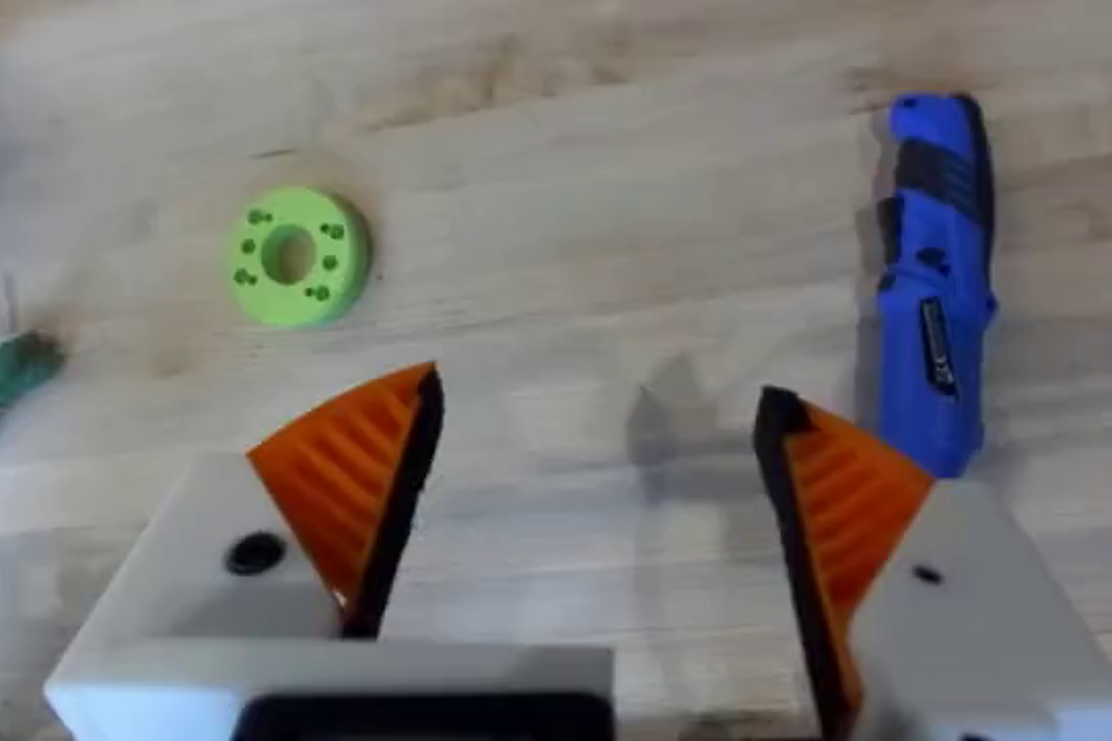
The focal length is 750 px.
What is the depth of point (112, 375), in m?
0.51
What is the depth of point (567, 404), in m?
0.44
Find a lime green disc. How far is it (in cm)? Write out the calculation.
Pixel: (297, 258)
Endpoints: (229, 257), (369, 257)
Size in pixels = 369 − 229 = 140 px
Physical size ≈ 9.0 cm
Distance = focal length × physical size / size in pixels = 750 × 9.0 / 140 = 48.2 cm
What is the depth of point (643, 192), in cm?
43.8
